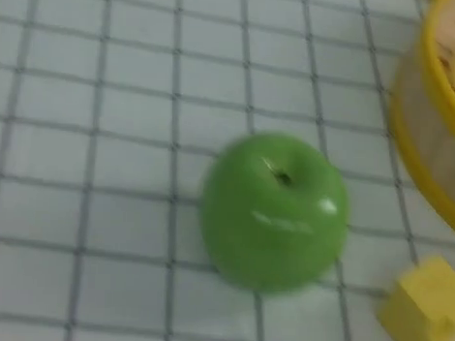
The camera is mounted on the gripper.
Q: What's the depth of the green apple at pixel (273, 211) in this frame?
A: Maybe 42.9 centimetres.
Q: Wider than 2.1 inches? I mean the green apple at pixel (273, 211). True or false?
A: true
